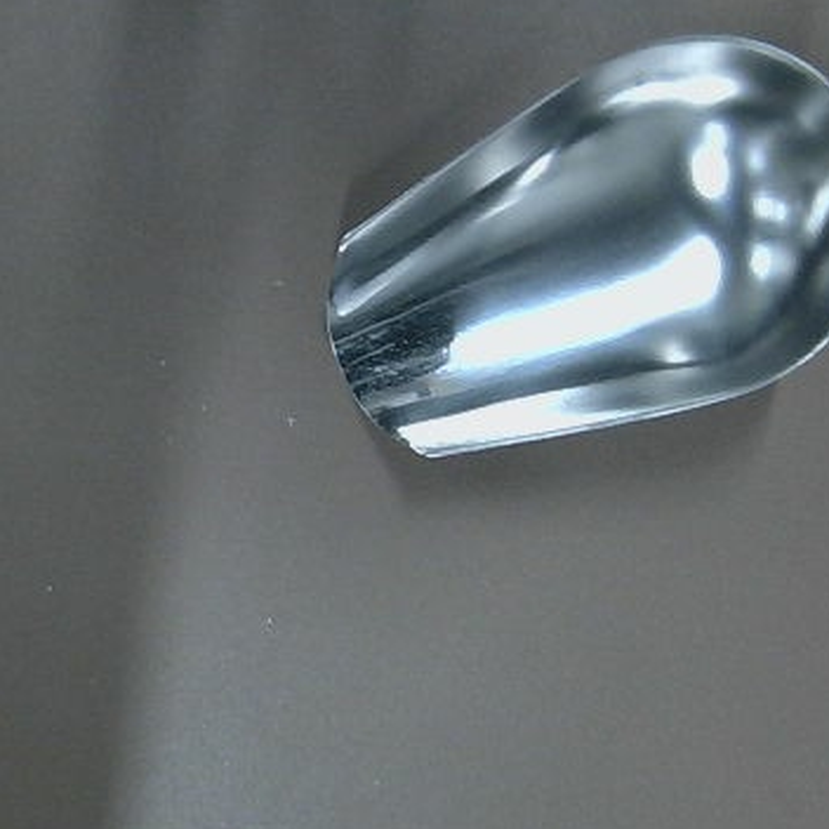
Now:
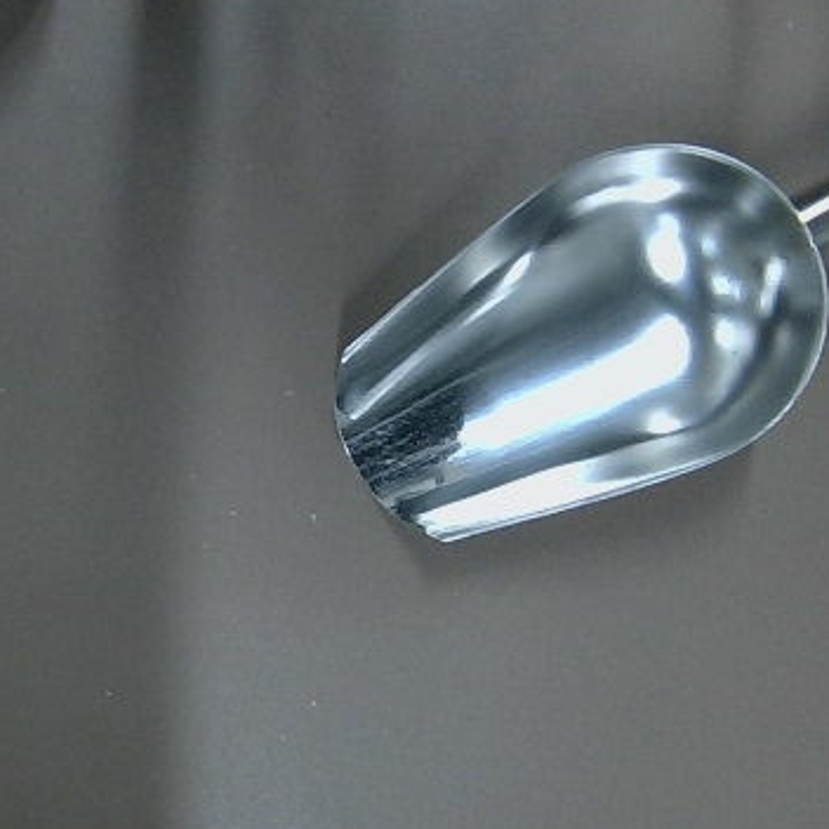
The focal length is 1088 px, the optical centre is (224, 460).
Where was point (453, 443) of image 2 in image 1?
[444, 355]
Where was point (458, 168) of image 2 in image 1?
[490, 53]
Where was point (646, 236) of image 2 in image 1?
[690, 144]
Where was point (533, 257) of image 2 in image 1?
[556, 158]
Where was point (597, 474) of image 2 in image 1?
[600, 401]
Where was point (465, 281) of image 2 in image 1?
[478, 177]
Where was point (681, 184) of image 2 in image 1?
[737, 87]
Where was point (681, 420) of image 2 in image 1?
[702, 351]
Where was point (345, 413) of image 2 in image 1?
[334, 310]
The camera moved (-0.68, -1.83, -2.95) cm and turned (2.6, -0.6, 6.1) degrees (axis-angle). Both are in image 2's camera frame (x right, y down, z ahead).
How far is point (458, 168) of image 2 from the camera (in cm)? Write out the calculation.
Same point in image 1: (490, 53)
Lens distortion: small
Corrected for the turn = (490, 53) rotated by (-2.6, 0.6, -6.1) degrees = (456, 81)
Disparity in y = 81 − 168 = -87 px
Pixels from centre = 81 − 460 = -379 px
Depth = (focal length × move down − pixels from centre × move ahead) / disparity = (1088 × (-1.83) − (-379) × (-2.95)) / (-87) = (-1991.04 − 1118.05) / (-87) = -3109.09 / (-87) = 35.7 cm
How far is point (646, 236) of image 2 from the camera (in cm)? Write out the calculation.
Same point in image 1: (690, 144)
Lens distortion: small
Corrected for the turn = (690, 144) rotated by (-2.6, 0.6, -6.1) degrees = (664, 148)
Disparity in y = 148 − 236 = -88 px
Pixels from centre = 148 − 460 = -312 px
Depth = (focal length × move down − pixels from centre × move ahead) / disparity = (1088 × (-1.83) − (-312) × (-2.95)) / (-88) = (-1991.04 − 920.4) / (-88) = -2911.44 / (-88) = 33.1 cm
